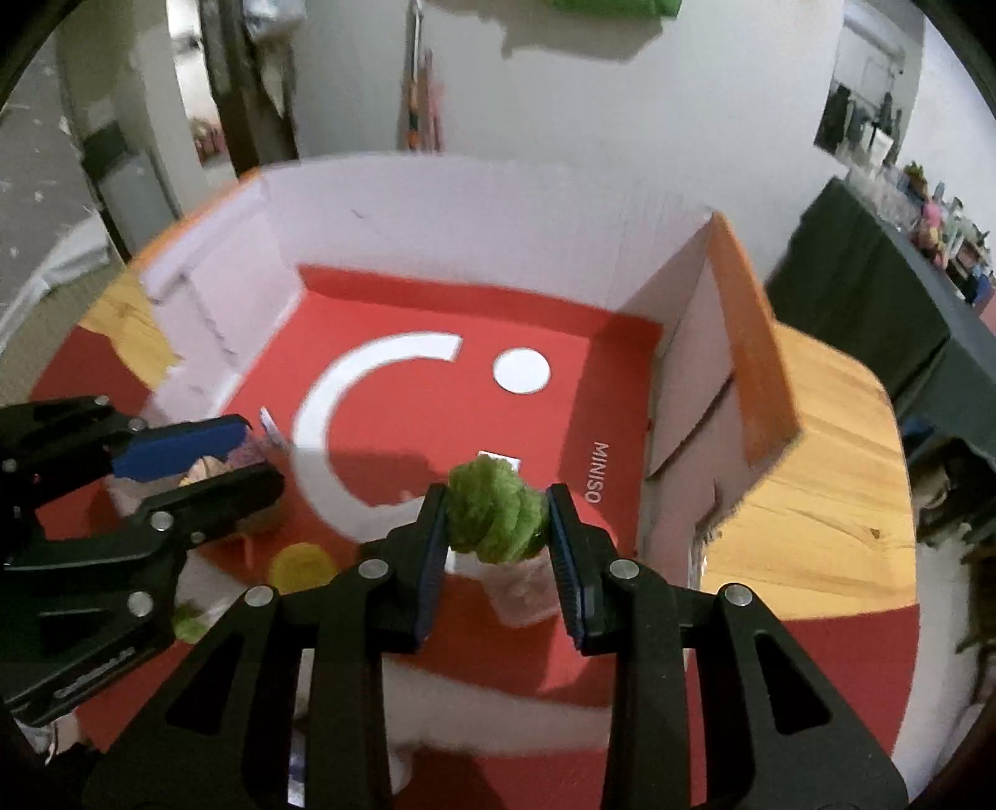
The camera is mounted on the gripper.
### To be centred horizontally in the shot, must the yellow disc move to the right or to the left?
Right

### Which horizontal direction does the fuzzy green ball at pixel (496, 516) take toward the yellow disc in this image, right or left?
Left

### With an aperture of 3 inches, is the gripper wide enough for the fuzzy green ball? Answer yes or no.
Yes

